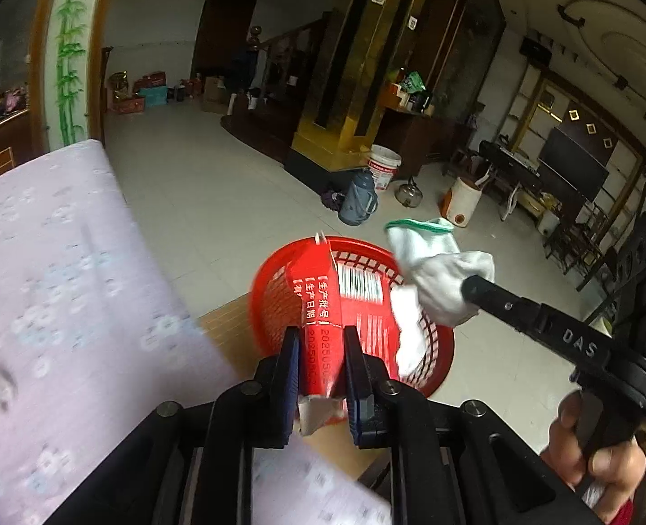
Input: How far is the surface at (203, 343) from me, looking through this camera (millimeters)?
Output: 215
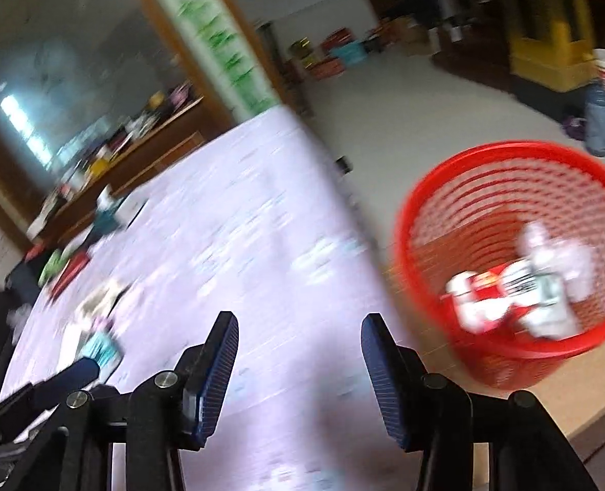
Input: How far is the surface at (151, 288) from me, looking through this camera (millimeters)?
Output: 414
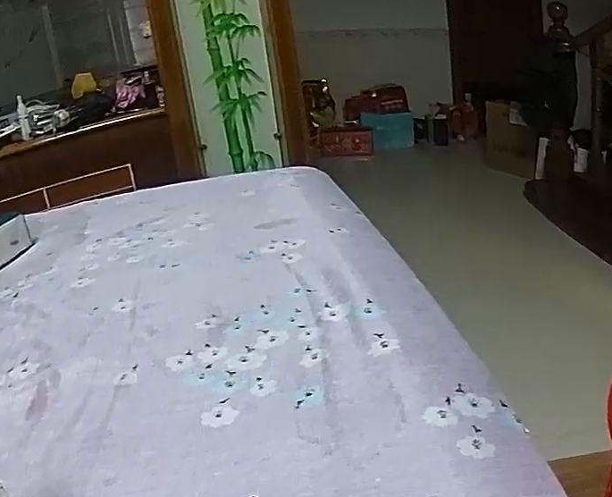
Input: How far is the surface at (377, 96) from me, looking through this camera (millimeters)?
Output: 4456
